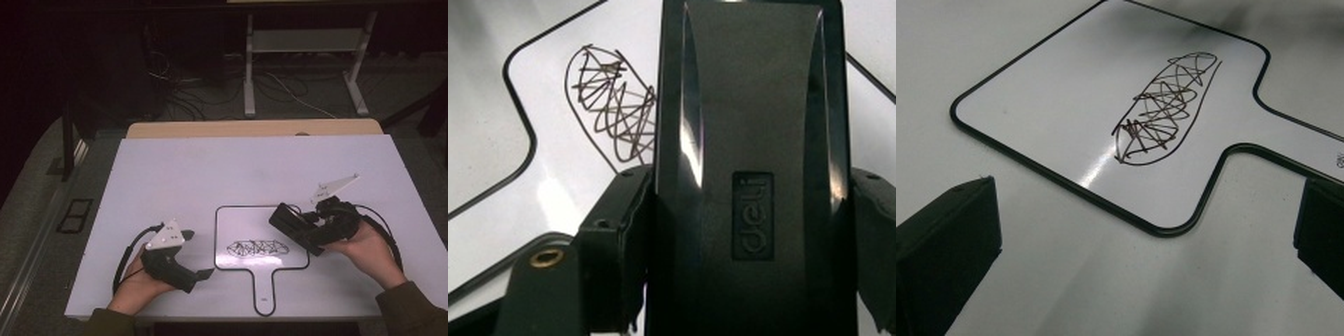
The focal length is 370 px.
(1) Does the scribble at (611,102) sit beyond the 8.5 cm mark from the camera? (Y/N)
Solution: Y
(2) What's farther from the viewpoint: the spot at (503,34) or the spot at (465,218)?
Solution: the spot at (503,34)
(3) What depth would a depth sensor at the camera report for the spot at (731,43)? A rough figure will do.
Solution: 8 cm
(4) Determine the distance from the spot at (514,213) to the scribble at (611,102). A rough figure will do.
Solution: 7 cm
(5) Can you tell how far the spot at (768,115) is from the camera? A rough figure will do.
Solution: 8 cm
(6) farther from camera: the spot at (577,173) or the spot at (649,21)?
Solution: the spot at (649,21)
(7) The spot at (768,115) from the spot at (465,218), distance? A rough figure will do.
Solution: 17 cm
